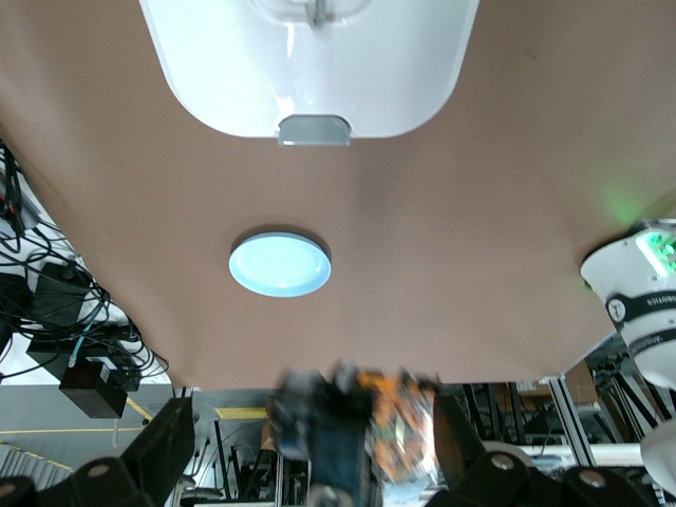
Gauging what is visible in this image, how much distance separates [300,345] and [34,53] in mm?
789

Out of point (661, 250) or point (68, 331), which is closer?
point (661, 250)

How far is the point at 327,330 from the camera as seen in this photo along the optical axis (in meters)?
0.985

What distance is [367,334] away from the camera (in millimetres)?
1013

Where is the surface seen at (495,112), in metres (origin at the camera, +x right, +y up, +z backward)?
(0.203, 0.186, -0.531)

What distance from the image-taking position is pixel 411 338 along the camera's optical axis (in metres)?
1.038

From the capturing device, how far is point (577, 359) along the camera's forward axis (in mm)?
1195

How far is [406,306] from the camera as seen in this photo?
3.006ft

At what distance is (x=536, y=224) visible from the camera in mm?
709

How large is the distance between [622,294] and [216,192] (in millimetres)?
703

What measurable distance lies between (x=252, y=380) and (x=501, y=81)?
1.045m

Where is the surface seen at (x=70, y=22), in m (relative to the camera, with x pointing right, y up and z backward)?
(-0.285, 0.245, -0.427)

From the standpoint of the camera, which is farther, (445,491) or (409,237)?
(409,237)

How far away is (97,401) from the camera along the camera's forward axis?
1.019m

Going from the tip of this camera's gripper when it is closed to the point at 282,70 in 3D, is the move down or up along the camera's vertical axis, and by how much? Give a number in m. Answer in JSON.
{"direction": "up", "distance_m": 0.204}

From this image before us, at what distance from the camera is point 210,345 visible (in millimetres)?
1034

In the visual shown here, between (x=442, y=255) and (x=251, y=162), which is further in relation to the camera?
(x=442, y=255)

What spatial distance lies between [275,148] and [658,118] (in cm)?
52.2

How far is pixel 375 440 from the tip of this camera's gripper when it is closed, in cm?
18.2

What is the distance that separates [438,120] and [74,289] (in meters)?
0.744

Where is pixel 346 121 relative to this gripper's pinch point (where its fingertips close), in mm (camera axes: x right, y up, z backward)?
(17, 176, -194)

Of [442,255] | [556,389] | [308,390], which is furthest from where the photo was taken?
[556,389]

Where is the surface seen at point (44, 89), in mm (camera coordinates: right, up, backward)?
(-352, 198, -483)

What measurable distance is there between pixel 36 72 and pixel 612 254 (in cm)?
90.9

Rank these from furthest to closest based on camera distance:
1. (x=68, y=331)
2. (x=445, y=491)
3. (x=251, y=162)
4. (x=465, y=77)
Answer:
(x=68, y=331), (x=251, y=162), (x=465, y=77), (x=445, y=491)

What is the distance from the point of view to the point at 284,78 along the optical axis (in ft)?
1.060

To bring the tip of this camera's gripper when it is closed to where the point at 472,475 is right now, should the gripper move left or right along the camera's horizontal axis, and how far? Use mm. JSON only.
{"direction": "right", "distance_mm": 43}
